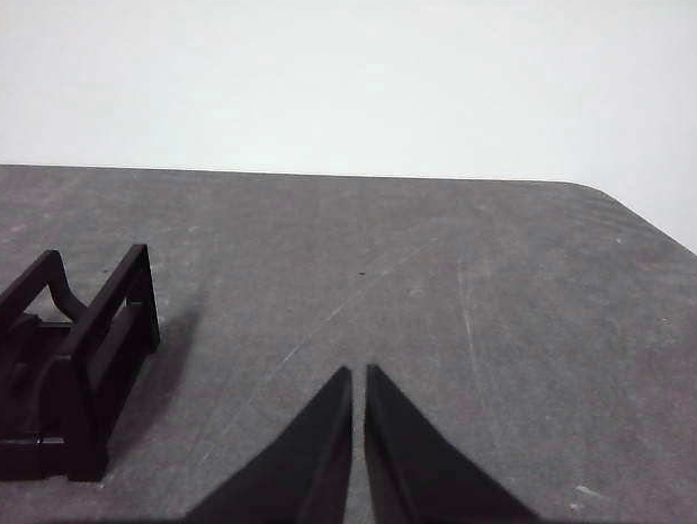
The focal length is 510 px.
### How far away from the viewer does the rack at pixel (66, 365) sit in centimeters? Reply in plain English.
The camera depth at the rack at pixel (66, 365) is 23.0 centimeters.

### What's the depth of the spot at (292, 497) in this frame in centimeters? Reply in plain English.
Relative to the camera, the spot at (292, 497) sits at a depth of 7.1 centimeters.

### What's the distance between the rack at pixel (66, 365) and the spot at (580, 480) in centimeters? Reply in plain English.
Going straight from the rack at pixel (66, 365) to the spot at (580, 480) covers 26.7 centimeters.

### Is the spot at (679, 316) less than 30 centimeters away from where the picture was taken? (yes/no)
no

